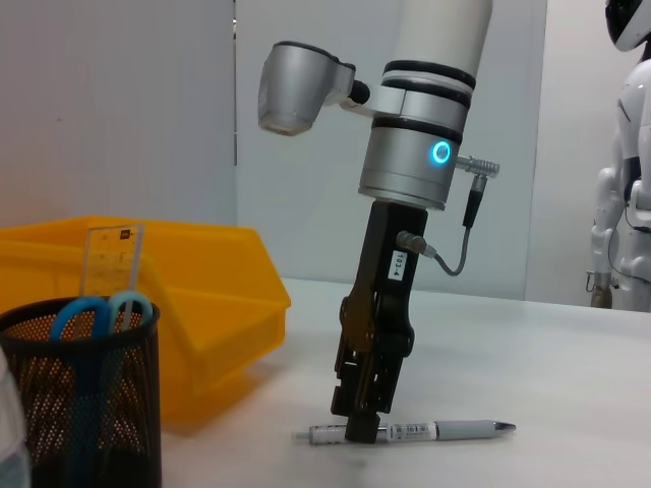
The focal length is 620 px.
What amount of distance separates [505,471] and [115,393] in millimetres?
231

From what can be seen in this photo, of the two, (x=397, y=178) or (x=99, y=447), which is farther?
(x=397, y=178)

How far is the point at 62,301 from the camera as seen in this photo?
14.12 inches

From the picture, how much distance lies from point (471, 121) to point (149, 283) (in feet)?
1.659

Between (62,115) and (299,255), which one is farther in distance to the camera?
(299,255)

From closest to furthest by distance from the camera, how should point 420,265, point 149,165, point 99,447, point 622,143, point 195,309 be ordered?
1. point 99,447
2. point 195,309
3. point 149,165
4. point 420,265
5. point 622,143

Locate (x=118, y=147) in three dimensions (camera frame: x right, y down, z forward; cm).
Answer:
(-20.7, -10.2, 64.4)

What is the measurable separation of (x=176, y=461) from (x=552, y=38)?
2.313 meters

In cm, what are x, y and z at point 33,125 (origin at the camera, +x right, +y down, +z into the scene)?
(-24.6, -10.5, 53.9)

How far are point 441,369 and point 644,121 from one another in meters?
1.616

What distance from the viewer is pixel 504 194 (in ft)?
2.527

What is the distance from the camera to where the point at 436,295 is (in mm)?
791

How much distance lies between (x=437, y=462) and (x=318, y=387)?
13.4 cm

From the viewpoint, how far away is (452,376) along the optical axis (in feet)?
1.713

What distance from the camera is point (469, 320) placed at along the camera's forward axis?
2.233 ft

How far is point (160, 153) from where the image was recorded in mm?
711

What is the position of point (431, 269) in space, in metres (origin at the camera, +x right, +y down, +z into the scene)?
(0.148, 0.031, 0.812)

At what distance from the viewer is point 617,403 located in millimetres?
474

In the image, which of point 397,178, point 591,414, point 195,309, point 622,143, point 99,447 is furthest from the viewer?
point 622,143

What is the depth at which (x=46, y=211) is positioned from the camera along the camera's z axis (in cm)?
56.0

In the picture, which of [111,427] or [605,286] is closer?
[111,427]

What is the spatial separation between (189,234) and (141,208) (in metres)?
0.171

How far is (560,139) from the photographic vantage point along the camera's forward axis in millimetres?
2326
